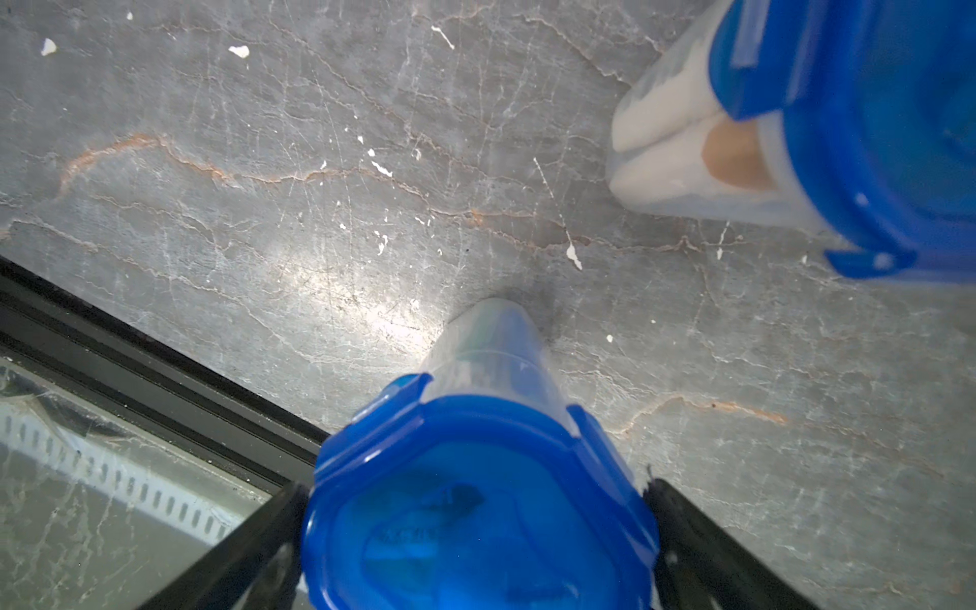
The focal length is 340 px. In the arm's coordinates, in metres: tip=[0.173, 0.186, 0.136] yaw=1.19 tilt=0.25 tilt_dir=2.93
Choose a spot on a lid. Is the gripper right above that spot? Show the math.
Lid: pixel (865, 68)
Going straight down, the gripper lands at: (480, 498)
Gap right in the image ~ 0.062 m
Gap up in the image ~ 0.093 m
Image right, in the arm's axes = (cos(yaw), sin(yaw)) = (cos(1.19), sin(1.19)) = (0.372, 0.928)
Image up, in the arm's axes = (-sin(yaw), cos(yaw)) = (-0.928, 0.372)
Move = gap right * image right + gap up * image up = 0.062 * (0.372, 0.928) + 0.093 * (-0.928, 0.372) = (-0.063, 0.092) m
New position = tip + move = (0.173, 0.186) + (-0.063, 0.092) = (0.110, 0.278) m
Length of the move = sqrt((-0.063)**2 + 0.092**2) = 0.112 m
Lined up (within 0.02 m)? 0.112 >= 0.02, so no
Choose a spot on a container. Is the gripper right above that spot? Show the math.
Container: pixel (801, 115)
Going straight down, the gripper lands at: (480, 498)
Gap right in the image ~ 0.056 m
Gap up in the image ~ 0.087 m
Image right, in the arm's axes = (cos(yaw), sin(yaw)) = (cos(1.19), sin(1.19)) = (0.372, 0.928)
Image up, in the arm's axes = (-sin(yaw), cos(yaw)) = (-0.928, 0.372)
Move = gap right * image right + gap up * image up = 0.056 * (0.372, 0.928) + 0.087 * (-0.928, 0.372) = (-0.060, 0.084) m
New position = tip + move = (0.173, 0.186) + (-0.060, 0.084) = (0.113, 0.270) m
Length of the move = sqrt((-0.060)**2 + 0.084**2) = 0.103 m
Lined up (within 0.02 m)? 0.103 >= 0.02, so no
